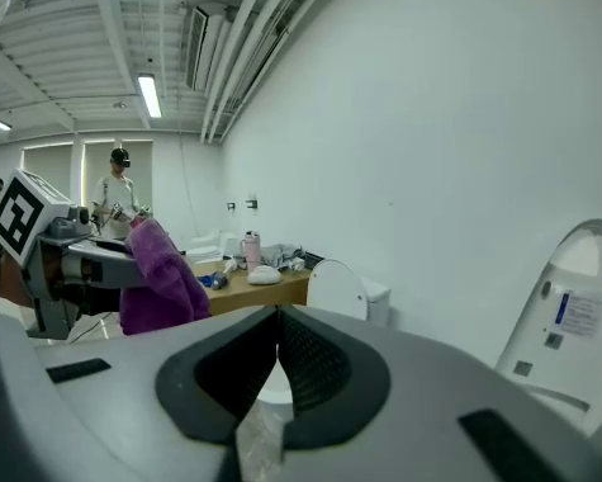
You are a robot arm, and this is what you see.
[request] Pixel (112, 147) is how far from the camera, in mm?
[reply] 2528
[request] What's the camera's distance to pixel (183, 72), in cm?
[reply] 164.5
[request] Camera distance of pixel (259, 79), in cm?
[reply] 159.5
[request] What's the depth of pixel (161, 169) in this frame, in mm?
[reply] 3147
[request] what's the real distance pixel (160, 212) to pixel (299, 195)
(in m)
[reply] 3.425
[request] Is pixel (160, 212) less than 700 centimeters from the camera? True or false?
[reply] True.
